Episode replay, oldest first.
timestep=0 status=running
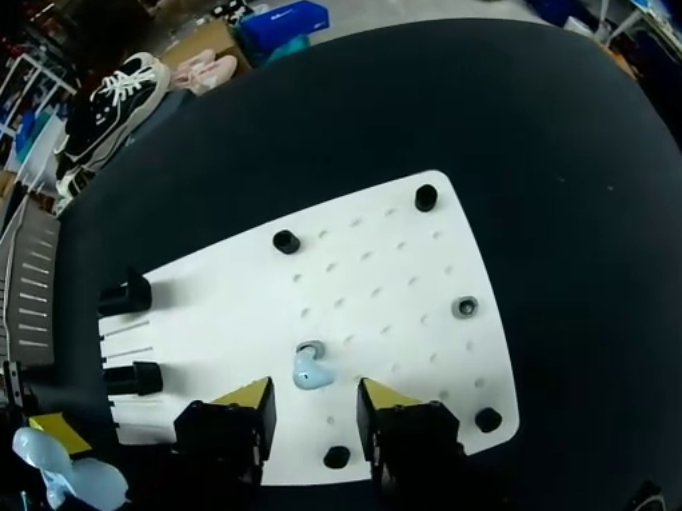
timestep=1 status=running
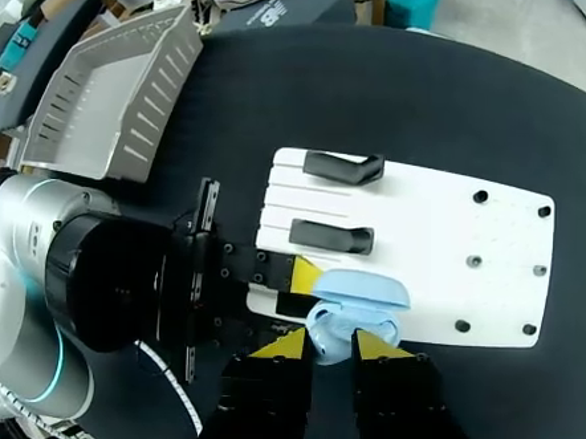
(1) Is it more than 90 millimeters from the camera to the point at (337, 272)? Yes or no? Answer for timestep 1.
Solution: Yes.
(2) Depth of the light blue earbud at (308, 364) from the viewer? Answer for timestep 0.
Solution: From the lens, the light blue earbud at (308, 364) is about 111 millimeters away.
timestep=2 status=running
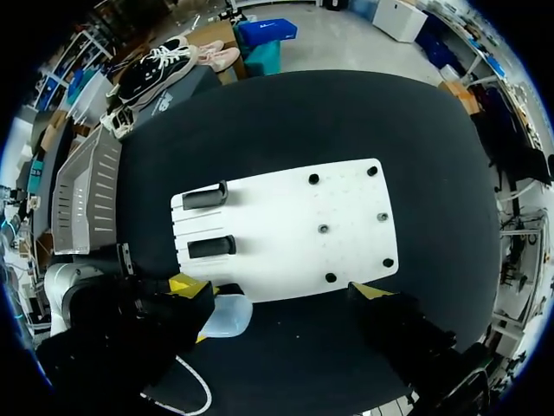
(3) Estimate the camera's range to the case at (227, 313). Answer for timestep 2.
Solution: The distance from the camera to the case at (227, 313) is 113 millimeters.
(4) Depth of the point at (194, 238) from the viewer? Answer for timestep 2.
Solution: The camera sees the point at (194, 238) at a depth of 225 millimeters.
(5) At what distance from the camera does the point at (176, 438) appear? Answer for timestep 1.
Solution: The camera depth at the point at (176, 438) is 261 millimeters.
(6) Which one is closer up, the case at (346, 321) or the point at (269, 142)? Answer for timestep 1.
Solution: Depth-wise, of the case at (346, 321) and the point at (269, 142), the nearer is the case at (346, 321).
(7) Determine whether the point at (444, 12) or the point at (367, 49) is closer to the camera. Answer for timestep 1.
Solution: Of the point at (444, 12) and the point at (367, 49), the camera is closer to the point at (367, 49).
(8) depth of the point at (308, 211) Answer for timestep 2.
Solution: Along the camera's viewing axis, the point at (308, 211) is 217 millimeters out.
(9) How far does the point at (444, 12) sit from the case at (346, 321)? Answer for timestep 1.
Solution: The actual distance between the case at (346, 321) and the point at (444, 12) is close to 1663 millimeters.
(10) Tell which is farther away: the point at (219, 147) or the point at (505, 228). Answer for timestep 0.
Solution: Between the point at (219, 147) and the point at (505, 228), the more distant from the lens is the point at (219, 147).
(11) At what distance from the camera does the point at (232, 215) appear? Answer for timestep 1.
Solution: From the lens, the point at (232, 215) is about 279 millimeters away.
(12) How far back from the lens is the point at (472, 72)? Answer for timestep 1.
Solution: The photo places the point at (472, 72) at a depth of 244 millimeters.
